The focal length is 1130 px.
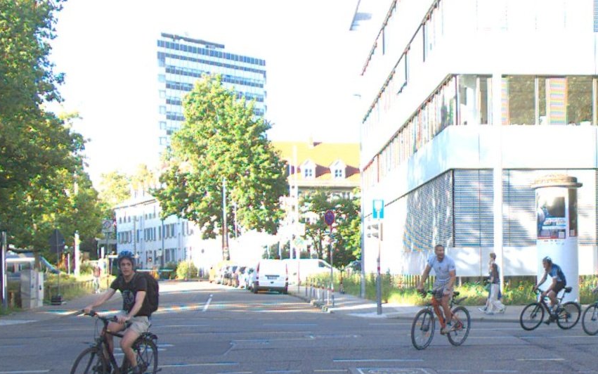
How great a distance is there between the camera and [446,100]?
162ft

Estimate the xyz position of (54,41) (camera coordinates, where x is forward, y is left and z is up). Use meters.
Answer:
(37.08, 7.61, 4.32)

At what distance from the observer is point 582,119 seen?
169ft

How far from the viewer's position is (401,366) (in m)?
17.1

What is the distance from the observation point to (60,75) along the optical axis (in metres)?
45.8

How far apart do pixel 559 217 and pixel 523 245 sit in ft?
36.7

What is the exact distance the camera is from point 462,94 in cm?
5182

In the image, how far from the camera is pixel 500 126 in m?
43.0

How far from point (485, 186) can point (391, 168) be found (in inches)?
991

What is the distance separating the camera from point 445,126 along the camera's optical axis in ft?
162

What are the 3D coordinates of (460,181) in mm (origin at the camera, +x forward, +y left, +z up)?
(46797, -6710, 221)

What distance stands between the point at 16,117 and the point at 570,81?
23.1 metres

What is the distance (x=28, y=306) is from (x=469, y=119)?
19.3 metres

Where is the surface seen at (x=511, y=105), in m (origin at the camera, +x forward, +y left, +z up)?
(51.97, -9.76, 3.62)

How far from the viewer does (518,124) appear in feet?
170

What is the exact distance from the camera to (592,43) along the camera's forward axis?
155 feet

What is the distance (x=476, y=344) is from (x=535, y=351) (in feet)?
7.25
